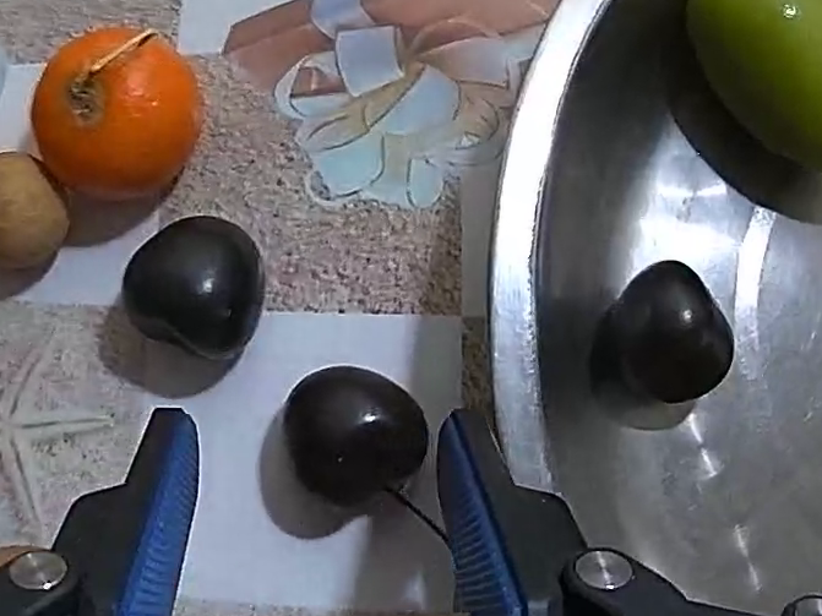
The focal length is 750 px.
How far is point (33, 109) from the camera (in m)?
0.148
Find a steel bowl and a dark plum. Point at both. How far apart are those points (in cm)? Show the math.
Steel bowl: at (517, 180), depth ≈ 12.7 cm
Dark plum: at (354, 434), depth ≈ 13.2 cm
Difference across the image ≈ 5.3 cm
Depth difference = 13.2 - 12.7 = 0.5 cm
Straight-line distance = sqrt(difference across the image^2 + depth difference^2) = sqrt(5.3^2 + 0.5^2) = 5.3 cm
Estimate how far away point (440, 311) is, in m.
0.154
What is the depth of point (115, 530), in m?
0.086
